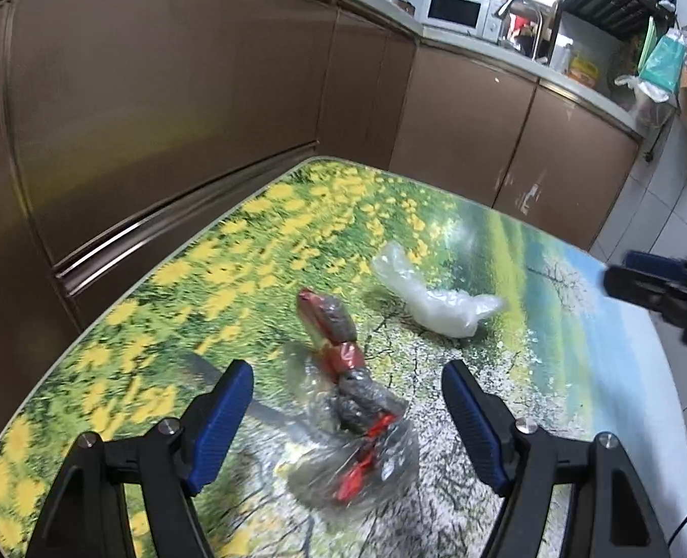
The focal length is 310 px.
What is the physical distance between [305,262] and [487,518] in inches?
9.22

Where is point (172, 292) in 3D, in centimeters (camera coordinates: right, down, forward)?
(-13.2, 1.0, 21.4)

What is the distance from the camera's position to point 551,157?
0.860 metres

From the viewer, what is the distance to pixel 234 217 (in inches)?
11.86

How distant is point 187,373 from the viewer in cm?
16.7

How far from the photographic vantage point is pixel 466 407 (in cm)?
8.7

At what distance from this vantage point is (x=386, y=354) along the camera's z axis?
204 millimetres

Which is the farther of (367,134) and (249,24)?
(367,134)

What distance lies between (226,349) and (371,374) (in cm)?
9.4

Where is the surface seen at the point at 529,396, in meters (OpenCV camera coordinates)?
(0.136, 0.086, 0.187)

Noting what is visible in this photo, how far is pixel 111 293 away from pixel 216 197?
21.1 centimetres

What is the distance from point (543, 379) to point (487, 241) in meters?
0.191

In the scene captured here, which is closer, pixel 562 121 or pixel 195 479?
pixel 195 479

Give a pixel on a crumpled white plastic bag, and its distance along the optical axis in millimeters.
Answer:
(436,301), 211 millimeters

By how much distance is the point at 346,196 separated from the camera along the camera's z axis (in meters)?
0.368

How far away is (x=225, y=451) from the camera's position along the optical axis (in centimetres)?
7.9

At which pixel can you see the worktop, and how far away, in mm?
(261,243), 276 mm

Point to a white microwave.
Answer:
(456, 12)

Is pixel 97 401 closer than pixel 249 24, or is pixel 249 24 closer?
pixel 97 401

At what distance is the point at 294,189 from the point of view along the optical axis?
1.200ft
